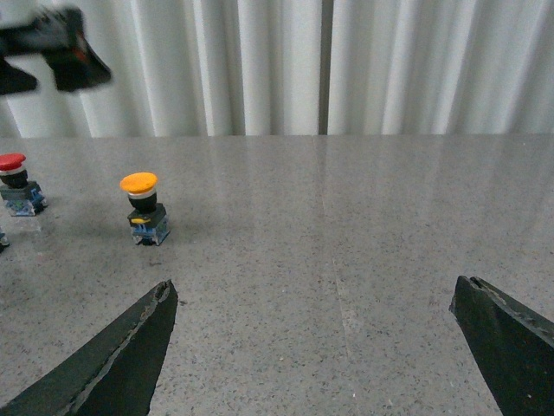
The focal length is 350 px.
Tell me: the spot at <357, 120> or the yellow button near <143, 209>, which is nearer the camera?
The yellow button near <143, 209>
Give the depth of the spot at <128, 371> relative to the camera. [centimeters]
7.4 cm
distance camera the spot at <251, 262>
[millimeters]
362 mm
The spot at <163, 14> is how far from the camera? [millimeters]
650 mm
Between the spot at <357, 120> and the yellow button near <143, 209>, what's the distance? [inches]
21.0 in
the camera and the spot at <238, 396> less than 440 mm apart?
Yes
